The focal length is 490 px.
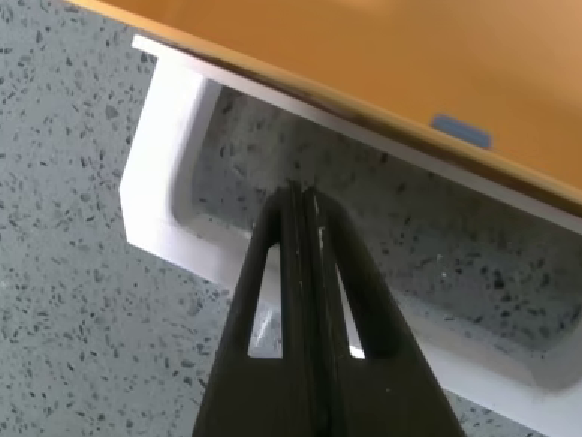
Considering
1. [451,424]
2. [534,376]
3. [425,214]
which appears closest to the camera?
[451,424]

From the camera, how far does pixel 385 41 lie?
0.143 m

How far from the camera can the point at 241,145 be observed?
16.2cm

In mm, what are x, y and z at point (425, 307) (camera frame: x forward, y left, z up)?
(164, -45, -30)

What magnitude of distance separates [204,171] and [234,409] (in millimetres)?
110

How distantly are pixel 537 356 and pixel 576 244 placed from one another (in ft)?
0.127

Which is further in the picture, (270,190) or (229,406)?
(270,190)

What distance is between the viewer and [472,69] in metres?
0.141

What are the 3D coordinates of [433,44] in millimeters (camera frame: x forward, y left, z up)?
(142, -40, 50)

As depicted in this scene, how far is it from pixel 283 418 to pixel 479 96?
11.2cm

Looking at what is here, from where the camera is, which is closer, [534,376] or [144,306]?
[534,376]

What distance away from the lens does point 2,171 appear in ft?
0.577

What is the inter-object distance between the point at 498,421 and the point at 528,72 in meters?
0.114

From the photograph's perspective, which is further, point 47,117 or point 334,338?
point 47,117

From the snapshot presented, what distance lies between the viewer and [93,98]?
16.6cm

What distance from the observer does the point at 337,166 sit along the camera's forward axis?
0.160 metres

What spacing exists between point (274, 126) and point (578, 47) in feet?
0.290

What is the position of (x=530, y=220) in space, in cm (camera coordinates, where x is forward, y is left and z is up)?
(15.5, -7.4, -0.1)

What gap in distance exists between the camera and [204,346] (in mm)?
178

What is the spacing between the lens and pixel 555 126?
139mm

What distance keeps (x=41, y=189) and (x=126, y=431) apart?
0.101m

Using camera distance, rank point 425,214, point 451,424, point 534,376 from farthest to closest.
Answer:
1. point 425,214
2. point 534,376
3. point 451,424

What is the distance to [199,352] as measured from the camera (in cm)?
17.9
